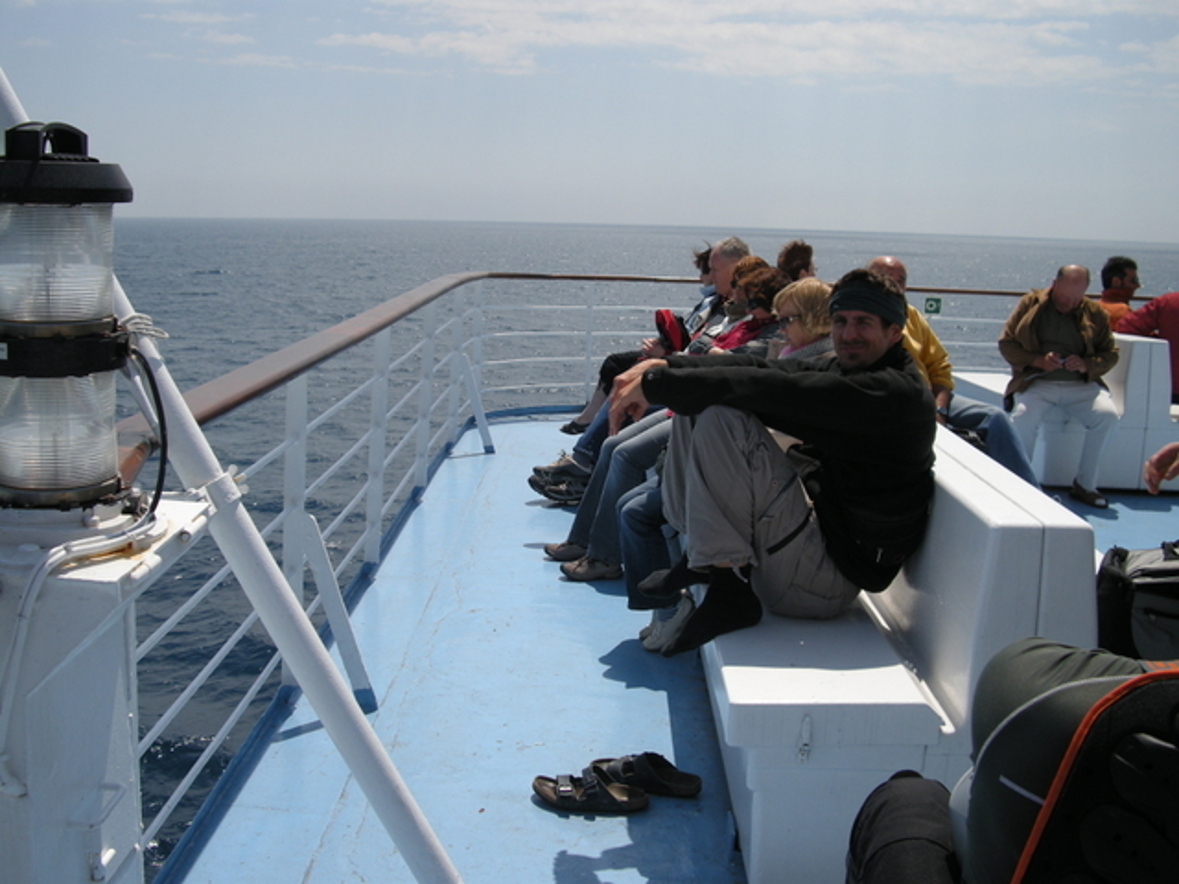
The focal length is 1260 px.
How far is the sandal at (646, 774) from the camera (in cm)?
317.5
